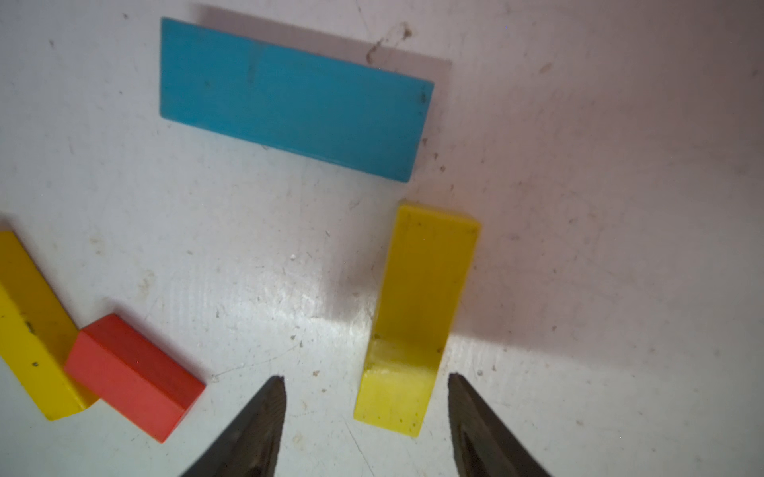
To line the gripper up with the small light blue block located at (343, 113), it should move 0.010 metres left and 0.083 metres up.
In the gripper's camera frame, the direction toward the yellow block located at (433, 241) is up.
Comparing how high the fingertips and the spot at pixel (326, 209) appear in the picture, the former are lower.
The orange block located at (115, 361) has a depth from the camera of 0.124 metres.
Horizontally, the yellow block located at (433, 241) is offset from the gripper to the right.
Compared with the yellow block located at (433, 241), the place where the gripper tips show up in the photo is lower.
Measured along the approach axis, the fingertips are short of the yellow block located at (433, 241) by 0.020 metres.
